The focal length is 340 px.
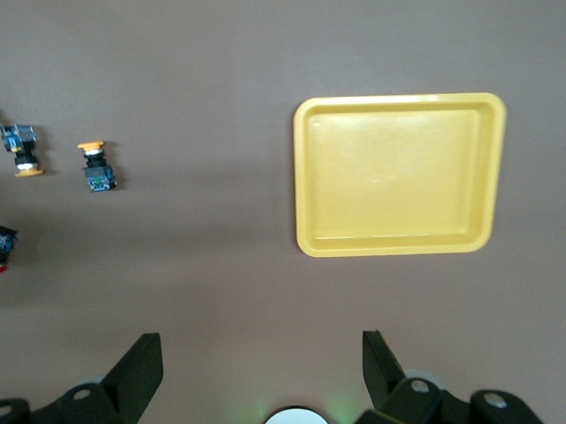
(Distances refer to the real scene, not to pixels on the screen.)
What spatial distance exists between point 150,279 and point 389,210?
45.0 centimetres

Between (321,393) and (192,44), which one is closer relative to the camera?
(192,44)

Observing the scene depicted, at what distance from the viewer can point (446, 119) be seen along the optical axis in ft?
1.826

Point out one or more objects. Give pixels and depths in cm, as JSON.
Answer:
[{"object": "yellow tray", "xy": [398, 172], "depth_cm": 57.9}]

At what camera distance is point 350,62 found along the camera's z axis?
534 mm

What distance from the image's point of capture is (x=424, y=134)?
0.562 meters

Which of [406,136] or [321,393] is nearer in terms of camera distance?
[406,136]

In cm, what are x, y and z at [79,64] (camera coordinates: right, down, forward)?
(-32.5, -23.5, 53.4)

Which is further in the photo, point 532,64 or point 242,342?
point 242,342

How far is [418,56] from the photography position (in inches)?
20.94

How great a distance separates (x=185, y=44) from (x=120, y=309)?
1.600 ft

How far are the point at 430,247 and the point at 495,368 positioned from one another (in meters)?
0.321

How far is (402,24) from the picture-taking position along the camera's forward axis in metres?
0.520

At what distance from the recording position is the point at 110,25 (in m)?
0.519

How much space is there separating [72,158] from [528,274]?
2.754 feet

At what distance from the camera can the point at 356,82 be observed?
542 mm

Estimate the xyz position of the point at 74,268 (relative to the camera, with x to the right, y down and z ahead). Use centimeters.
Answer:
(-38.7, 10.1, 62.5)

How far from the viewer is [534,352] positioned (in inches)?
26.53
